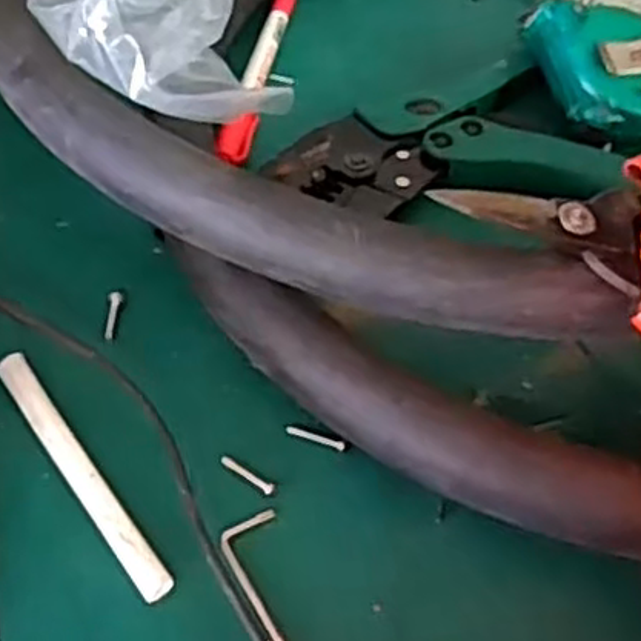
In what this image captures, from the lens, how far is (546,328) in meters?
0.354

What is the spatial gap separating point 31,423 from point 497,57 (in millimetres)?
288

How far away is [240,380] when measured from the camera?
37.2cm

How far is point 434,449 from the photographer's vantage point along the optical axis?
13.16 inches

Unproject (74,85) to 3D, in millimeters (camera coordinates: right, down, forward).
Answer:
(-94, -90, 367)

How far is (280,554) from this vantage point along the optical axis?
33.4 cm

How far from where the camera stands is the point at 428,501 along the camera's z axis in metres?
0.351

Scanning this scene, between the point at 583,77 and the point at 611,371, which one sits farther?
the point at 583,77

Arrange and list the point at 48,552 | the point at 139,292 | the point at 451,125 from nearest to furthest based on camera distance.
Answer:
the point at 48,552 → the point at 139,292 → the point at 451,125

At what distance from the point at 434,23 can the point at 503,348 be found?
0.682 ft

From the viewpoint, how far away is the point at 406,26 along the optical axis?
1.706 ft

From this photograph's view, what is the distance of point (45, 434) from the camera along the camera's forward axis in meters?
0.343

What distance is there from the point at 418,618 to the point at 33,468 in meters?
0.138

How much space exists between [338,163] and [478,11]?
0.532 ft

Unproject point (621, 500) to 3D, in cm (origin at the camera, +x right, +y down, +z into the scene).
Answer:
(9.4, 5.6, 32.7)

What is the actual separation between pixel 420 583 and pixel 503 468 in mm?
46

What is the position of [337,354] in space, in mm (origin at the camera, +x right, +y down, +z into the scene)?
(5, 11, 348)

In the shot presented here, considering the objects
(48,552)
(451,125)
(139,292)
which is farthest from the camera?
(451,125)

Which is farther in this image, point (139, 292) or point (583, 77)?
point (583, 77)

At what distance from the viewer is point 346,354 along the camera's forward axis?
0.349 m

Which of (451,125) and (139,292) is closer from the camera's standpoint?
(139,292)

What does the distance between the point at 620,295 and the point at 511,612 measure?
0.112 metres

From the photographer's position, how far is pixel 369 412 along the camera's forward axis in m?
0.340
